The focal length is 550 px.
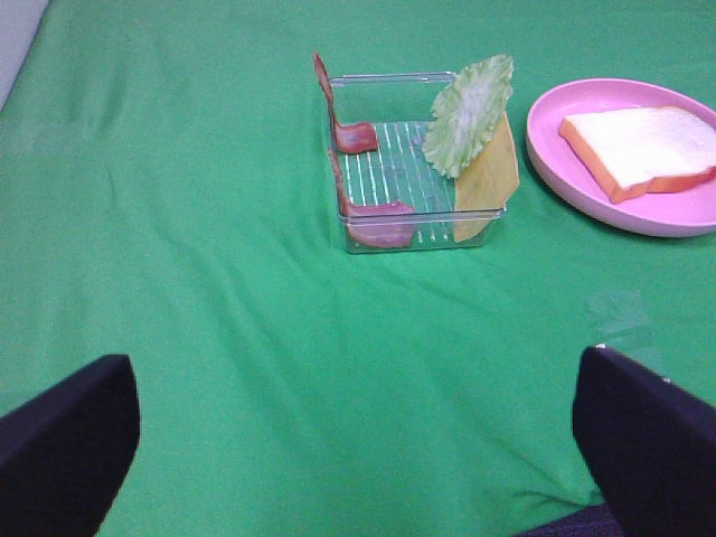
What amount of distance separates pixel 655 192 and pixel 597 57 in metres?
0.233

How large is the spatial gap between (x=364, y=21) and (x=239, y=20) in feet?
0.506

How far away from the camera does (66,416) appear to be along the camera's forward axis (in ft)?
0.303

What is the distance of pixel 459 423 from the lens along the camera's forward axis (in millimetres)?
370

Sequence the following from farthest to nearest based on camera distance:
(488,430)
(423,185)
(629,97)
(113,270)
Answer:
(629,97)
(423,185)
(113,270)
(488,430)

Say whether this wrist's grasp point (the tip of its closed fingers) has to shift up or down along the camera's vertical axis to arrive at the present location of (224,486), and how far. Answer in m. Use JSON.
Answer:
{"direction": "down", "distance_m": 0.116}

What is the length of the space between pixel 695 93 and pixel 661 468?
25.95 inches

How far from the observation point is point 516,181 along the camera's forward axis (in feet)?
1.362

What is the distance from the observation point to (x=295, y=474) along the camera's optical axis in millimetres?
345

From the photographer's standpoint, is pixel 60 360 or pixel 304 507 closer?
pixel 304 507

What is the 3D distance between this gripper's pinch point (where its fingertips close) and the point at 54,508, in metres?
0.059

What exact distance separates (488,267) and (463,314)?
0.052 m

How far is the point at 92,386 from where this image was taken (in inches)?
3.95

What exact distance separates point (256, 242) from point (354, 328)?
116 mm

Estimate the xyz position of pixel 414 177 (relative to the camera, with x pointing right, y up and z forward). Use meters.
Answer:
(0.056, 0.063, 0.521)

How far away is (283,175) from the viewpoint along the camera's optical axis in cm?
51.7

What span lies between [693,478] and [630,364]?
0.027 meters

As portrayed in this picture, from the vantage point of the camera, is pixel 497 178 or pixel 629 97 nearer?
pixel 497 178

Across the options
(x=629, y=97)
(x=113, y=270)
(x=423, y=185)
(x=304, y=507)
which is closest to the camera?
(x=304, y=507)

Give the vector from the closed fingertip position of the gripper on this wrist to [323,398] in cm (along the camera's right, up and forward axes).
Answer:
(-2.2, -7.4, 25.7)

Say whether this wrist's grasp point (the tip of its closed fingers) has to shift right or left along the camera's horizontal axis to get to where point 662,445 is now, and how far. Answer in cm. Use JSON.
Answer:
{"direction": "right", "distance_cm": 5.1}

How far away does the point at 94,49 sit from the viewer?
63.5 centimetres

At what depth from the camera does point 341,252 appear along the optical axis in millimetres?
460

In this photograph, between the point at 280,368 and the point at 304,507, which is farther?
the point at 280,368

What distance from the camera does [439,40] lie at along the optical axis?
0.675 meters

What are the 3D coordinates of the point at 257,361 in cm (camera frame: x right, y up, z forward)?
(-7.0, -8.4, 39.3)

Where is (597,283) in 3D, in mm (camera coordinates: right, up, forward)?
(196, -32, 449)
